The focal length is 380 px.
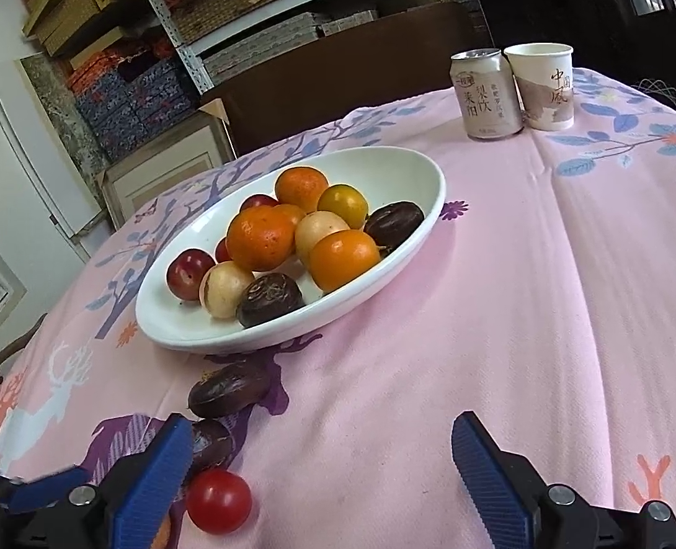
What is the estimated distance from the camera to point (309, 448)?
0.540 feet

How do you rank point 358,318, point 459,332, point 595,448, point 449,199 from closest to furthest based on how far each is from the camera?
point 595,448
point 459,332
point 358,318
point 449,199

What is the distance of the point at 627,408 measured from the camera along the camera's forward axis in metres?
0.116

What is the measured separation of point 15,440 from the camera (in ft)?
0.806

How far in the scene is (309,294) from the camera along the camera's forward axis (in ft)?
0.806

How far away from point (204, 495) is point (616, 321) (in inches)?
8.08

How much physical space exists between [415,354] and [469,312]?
1.49 inches

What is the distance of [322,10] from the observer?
1047 millimetres

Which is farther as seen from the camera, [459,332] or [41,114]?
[41,114]

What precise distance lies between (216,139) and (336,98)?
0.415 metres

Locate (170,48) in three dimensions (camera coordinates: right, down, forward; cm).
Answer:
(-61.5, -87.9, 116.9)

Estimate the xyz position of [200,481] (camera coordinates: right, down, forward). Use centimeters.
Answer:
(-6.0, 8.8, 14.0)

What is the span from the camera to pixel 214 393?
16.8cm

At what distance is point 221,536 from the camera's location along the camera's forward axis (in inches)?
5.47

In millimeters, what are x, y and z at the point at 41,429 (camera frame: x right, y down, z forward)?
(-276, 135, 252)

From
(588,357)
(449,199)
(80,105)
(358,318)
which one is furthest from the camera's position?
(80,105)

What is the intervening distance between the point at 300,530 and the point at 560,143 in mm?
358

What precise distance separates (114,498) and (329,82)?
3.912 ft

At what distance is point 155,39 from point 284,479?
1791 millimetres

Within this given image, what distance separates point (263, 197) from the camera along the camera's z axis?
320 millimetres

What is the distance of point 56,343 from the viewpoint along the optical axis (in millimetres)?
357

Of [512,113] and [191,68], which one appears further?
[191,68]

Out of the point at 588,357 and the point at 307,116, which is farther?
the point at 307,116
